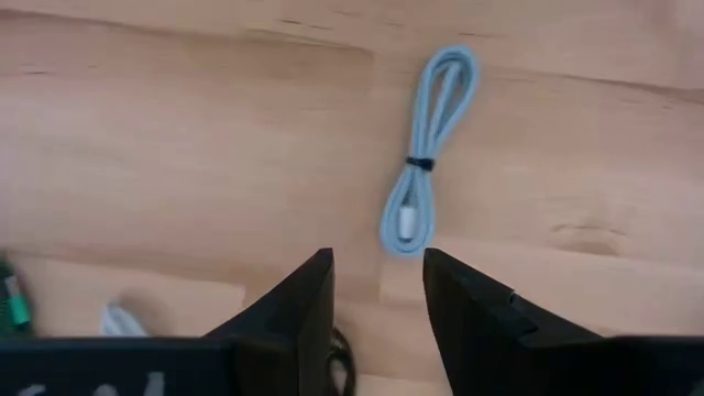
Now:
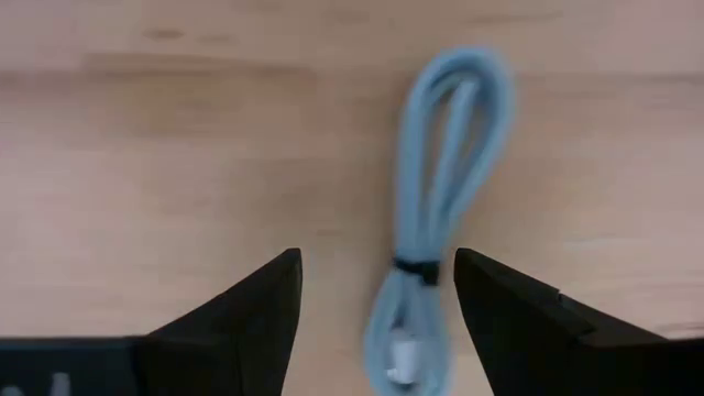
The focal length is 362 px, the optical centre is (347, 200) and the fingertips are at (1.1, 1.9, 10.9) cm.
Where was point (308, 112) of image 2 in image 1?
[365, 76]
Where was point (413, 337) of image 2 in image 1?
[412, 204]
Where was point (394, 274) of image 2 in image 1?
[406, 168]
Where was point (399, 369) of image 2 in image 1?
[403, 228]
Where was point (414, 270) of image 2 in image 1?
[418, 164]
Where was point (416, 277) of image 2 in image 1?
[419, 168]
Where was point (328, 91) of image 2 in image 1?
[377, 65]
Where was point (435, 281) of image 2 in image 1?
[430, 169]
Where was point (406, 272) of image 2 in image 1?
[413, 165]
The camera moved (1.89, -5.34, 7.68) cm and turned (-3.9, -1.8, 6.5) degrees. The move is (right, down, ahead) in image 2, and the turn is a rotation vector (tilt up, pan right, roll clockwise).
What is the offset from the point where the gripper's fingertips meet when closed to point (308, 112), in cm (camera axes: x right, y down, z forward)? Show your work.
Match in image 1: (365, 76)
Lens distortion: small
Corrected for the turn = (365, 76) rotated by (3.9, 1.8, -6.5) degrees = (361, 46)
Parallax in y = 46 − 112 = -66 px
Pixels from centre = 46 − 200 = -154 px
Depth = (focal length × move down − pixels from centre × move ahead) / parallax = (362 × (-5.34) − (-154) × 7.68) / (-66) = (-1933.08 − (-1182.72)) / (-66) = -750.36 / (-66) = 11.4 cm
Right of the camera = (x − centre x) × depth / focal length = (308 − 347) × 11.4 / 362 = -1.2 cm
Down from the camera = (y − centre y) × depth / focal length = (112 − 200) × 11.4 / 362 = -2.8 cm
From the fingertips = (right, down, depth) − fingertips = (-1.2, -2.8, 11.4) − (1.1, 1.9, 10.9) = (-2.3, -4.7, 0.5) cm
Would closing now pinch that exact spot? no
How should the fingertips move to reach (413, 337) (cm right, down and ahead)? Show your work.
Match in image 1: (412, 204)
Lens distortion: small
Corrected for the turn = (412, 204) rotated by (3.9, 1.8, -6.5) degrees = (423, 171)
Parallax in y = 171 − 337 = -166 px
Pixels from centre = 171 − 200 = -29 px
Depth = (focal length × move down − pixels from centre × move ahead) / parallax = (362 × (-5.34) − (-29) × 7.68) / (-166) = (-1933.08 − (-222.72)) / (-166) = -1710.36 / (-166) = 10.3 cm
Right of the camera = (x − centre x) × depth / focal length = (413 − 347) × 10.3 / 362 = 1.9 cm
Down from the camera = (y − centre y) × depth / focal length = (337 − 200) × 10.3 / 362 = 3.9 cm
From the fingertips = (right, down, depth) − fingertips = (1.9, 3.9, 10.3) − (1.1, 1.9, 10.9) = (0.8, 2.0, -0.6) cm
Would closing now pinch that exact spot? maybe
